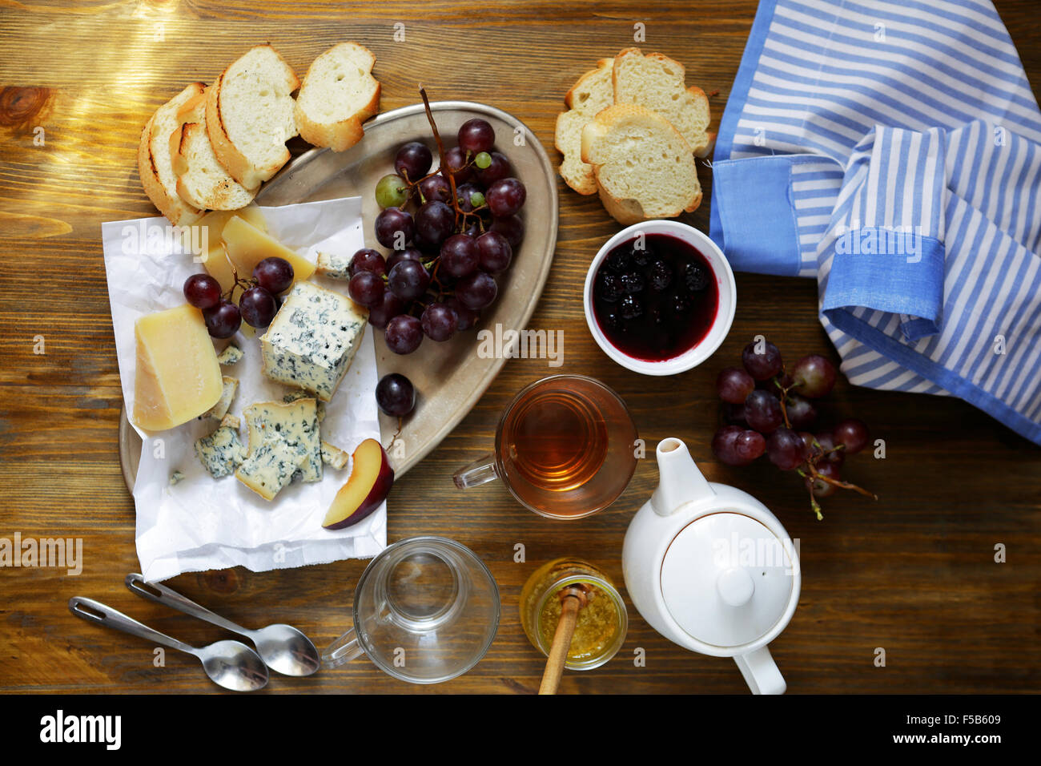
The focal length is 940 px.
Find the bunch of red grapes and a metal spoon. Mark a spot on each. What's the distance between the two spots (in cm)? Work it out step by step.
Bunch of red grapes: pixel (440, 238), depth: about 61.1 cm
Metal spoon: pixel (212, 657), depth: about 63.2 cm
Difference across the image: about 32.0 cm
Depth difference = 63.2 - 61.1 = 2.1 cm
Distance = sqrt(difference across the image^2 + depth difference^2) = sqrt(32.0^2 + 2.1^2) = 32.1 cm
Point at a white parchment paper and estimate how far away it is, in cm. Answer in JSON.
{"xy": [229, 503], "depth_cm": 62.3}
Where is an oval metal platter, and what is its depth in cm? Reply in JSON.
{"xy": [516, 288], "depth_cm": 62.8}
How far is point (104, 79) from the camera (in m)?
0.646
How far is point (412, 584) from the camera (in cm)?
60.8
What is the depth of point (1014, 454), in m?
0.657
